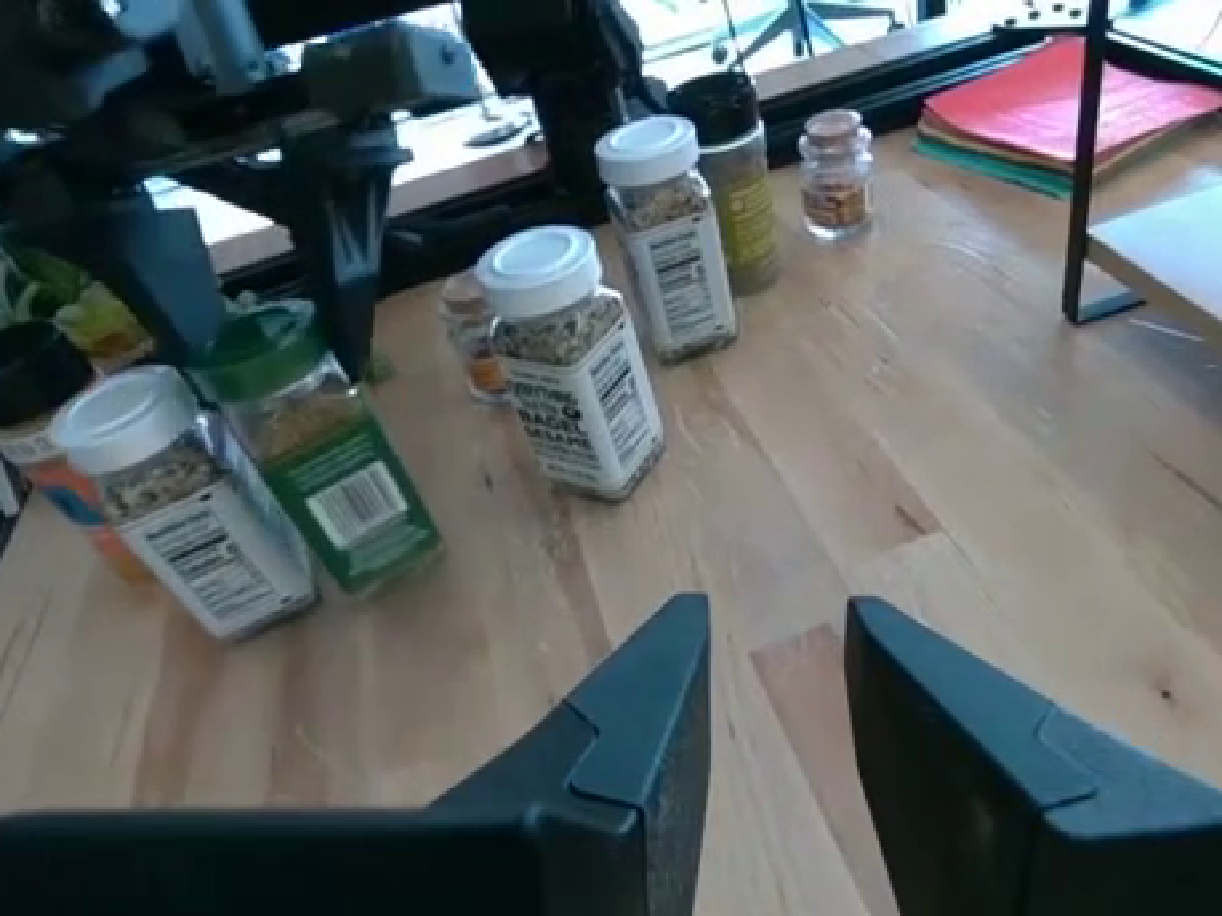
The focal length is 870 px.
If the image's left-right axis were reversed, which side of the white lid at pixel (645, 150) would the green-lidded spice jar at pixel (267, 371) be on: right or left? right
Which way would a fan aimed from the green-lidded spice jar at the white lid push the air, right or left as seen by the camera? right
